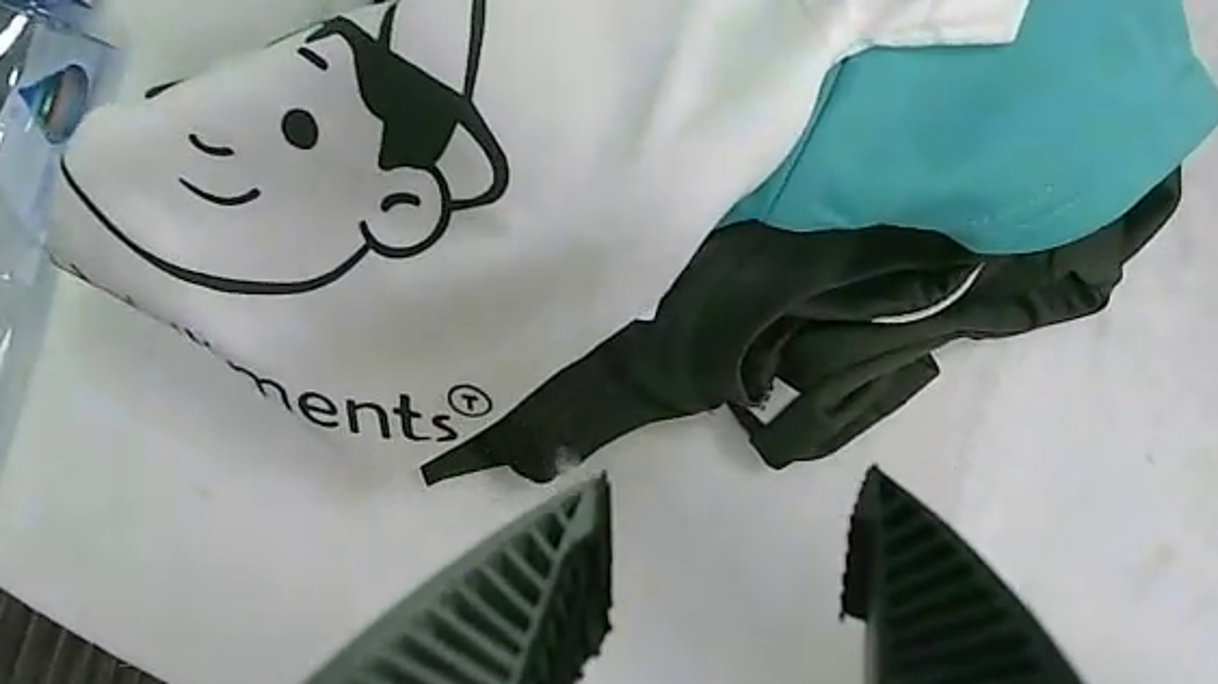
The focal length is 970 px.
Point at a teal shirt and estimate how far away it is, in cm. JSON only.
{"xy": [989, 107], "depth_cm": 22.1}
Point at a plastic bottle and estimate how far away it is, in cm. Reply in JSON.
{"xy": [16, 128], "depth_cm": 36.2}
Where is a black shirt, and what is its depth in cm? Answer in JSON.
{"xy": [838, 325], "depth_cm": 26.2}
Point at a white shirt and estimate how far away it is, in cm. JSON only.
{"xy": [580, 63], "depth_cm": 22.5}
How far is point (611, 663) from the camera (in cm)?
30.7
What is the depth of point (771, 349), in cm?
26.8
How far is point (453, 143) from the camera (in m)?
0.228
